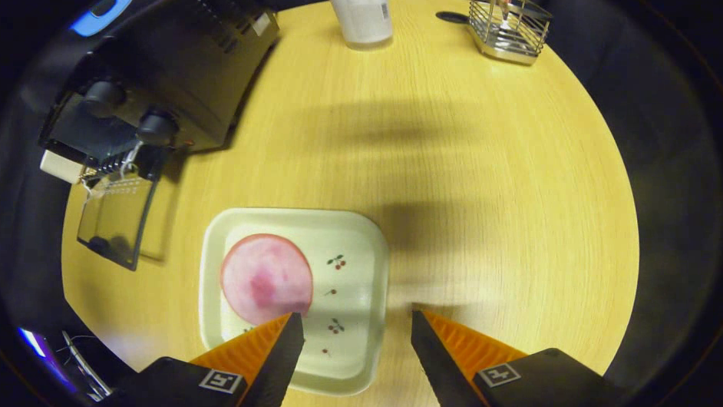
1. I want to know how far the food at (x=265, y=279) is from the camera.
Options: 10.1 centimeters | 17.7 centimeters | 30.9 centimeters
17.7 centimeters
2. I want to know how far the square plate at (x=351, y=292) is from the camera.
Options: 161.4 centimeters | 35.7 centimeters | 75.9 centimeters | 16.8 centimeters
16.8 centimeters
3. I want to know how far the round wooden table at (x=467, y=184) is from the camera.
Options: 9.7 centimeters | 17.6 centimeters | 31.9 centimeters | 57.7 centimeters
17.6 centimeters
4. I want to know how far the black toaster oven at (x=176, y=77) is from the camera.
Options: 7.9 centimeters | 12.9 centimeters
12.9 centimeters
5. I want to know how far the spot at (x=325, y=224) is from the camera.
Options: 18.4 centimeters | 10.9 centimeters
18.4 centimeters
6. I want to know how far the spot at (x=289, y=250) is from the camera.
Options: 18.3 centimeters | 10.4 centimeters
18.3 centimeters
